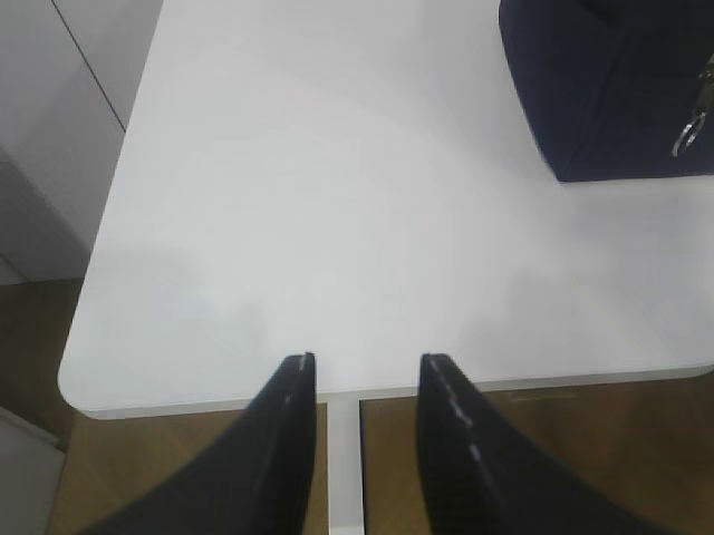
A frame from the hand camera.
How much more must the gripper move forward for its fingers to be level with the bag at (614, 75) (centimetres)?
The bag at (614, 75) is 24.7 centimetres ahead.
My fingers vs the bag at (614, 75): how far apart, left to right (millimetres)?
Approximately 150 millimetres right.
